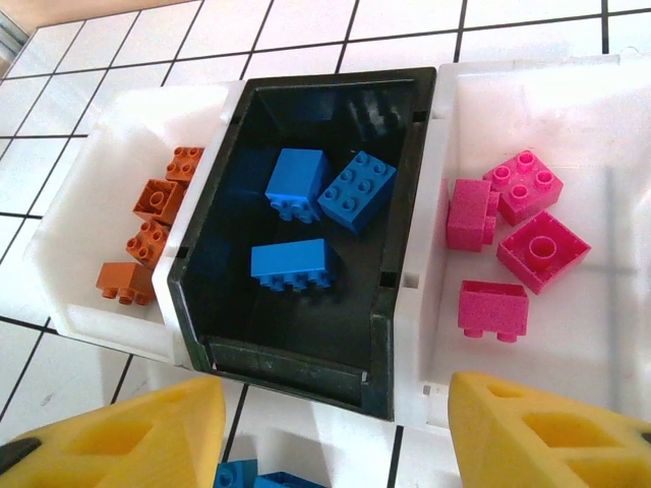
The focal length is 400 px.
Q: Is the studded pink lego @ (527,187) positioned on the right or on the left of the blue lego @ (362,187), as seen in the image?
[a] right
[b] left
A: a
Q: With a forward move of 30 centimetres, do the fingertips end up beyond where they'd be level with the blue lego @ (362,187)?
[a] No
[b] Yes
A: b
